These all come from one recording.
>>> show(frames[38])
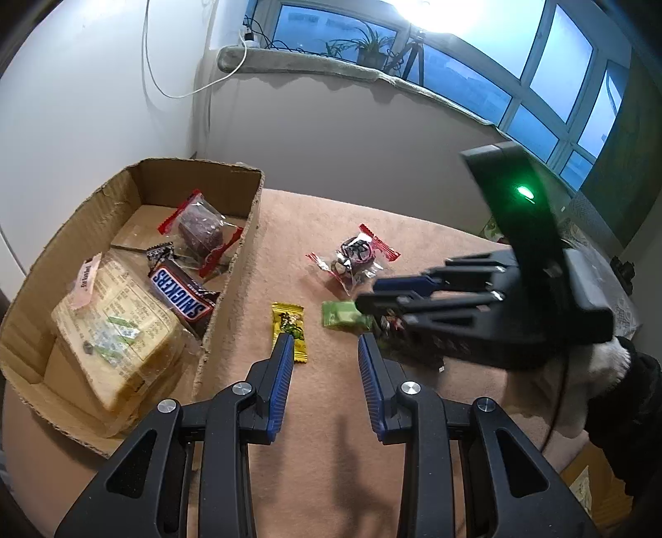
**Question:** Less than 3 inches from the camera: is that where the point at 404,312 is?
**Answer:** no

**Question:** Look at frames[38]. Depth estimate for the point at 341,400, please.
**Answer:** about 6.8 inches

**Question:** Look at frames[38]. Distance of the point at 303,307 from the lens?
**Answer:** about 8.6 inches

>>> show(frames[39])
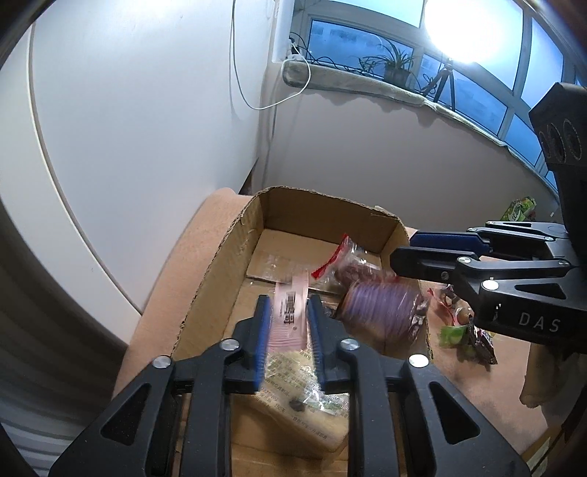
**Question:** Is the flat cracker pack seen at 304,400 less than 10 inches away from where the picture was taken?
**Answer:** yes

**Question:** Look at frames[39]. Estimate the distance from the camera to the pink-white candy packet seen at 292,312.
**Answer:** about 4.6 inches

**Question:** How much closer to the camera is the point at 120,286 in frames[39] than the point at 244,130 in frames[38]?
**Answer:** 17.7 inches

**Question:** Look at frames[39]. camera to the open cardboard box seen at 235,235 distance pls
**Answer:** about 7.9 inches

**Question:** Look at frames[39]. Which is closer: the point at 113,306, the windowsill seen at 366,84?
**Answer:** the point at 113,306

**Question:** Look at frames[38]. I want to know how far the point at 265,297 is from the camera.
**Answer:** about 8.5 inches

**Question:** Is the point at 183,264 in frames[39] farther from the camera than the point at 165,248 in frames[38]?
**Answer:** yes

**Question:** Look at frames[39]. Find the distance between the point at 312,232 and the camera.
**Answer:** about 10.9 inches

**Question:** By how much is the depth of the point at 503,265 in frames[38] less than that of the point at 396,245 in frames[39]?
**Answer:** 3.5 inches

